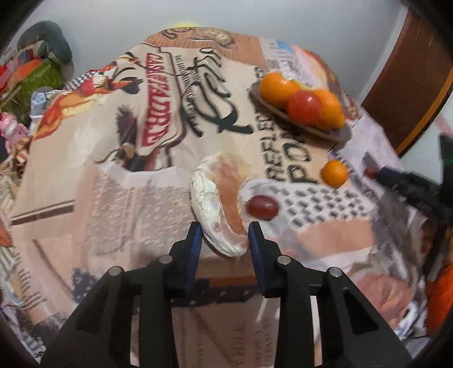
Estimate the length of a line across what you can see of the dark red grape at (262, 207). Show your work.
Physical size: about 2.9 cm
Endpoints: (246, 202), (278, 212)
Apparent size = sqrt((278 - 246)^2 + (212 - 202)^2) = 34 px
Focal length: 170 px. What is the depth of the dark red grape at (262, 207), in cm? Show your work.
Depth = focal length * physical size / apparent size = 170 * 2.9 / 34 = 14.5 cm
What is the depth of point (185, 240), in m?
0.096
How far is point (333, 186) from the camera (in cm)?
18.1
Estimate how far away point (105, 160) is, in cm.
14.8
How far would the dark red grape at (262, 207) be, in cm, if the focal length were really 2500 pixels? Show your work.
Depth = focal length * physical size / apparent size = 2500 * 2.9 / 34 = 213.2 cm
